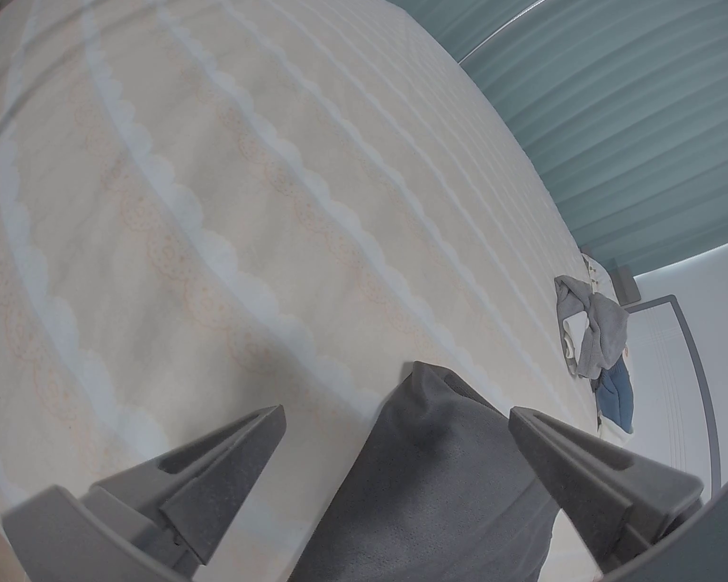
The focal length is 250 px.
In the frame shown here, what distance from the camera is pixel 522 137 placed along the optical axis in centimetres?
104.6

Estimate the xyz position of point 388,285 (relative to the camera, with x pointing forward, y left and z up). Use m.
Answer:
(0.164, -0.016, 0.004)

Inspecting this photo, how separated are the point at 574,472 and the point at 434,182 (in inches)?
10.33

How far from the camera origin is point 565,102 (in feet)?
2.62

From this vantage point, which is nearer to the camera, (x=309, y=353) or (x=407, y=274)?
(x=309, y=353)

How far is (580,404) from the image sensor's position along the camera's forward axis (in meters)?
0.36

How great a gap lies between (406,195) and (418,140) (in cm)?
10.7

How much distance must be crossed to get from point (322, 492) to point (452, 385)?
10.3cm

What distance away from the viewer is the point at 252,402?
0.10m

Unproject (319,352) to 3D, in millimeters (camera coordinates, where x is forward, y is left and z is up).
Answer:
(125, 23, -31)

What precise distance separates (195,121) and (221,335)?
0.13 meters

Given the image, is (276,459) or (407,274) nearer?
(276,459)

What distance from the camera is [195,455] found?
0.06 m

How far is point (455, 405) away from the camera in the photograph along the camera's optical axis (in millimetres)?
133

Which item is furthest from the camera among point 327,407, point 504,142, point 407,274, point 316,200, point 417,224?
point 504,142

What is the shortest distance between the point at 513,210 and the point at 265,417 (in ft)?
1.58

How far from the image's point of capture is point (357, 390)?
0.13 metres

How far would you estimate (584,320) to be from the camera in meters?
0.35

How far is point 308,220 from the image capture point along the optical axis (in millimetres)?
145

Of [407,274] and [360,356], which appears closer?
[360,356]

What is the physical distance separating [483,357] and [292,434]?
17.2 cm

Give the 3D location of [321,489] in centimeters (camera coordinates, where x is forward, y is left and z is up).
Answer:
(10.0, 2.3, -9.7)

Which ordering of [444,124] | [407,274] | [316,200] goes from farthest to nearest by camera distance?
[444,124] > [407,274] > [316,200]
